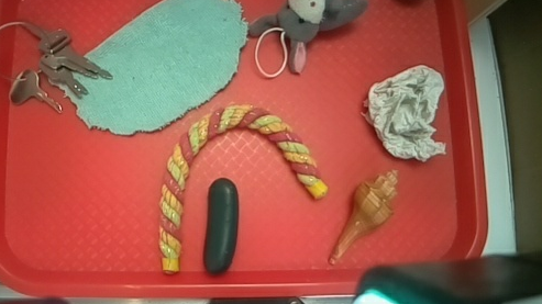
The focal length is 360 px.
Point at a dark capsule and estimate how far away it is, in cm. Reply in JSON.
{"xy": [220, 223], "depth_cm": 28.6}
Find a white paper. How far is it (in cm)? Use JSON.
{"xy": [408, 110], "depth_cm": 29.5}
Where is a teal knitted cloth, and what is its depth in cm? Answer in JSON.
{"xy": [158, 56], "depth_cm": 31.1}
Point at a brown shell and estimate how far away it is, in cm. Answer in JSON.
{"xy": [365, 216], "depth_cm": 28.3}
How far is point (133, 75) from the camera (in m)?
0.310
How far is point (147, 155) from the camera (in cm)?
30.8
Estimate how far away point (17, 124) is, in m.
0.310
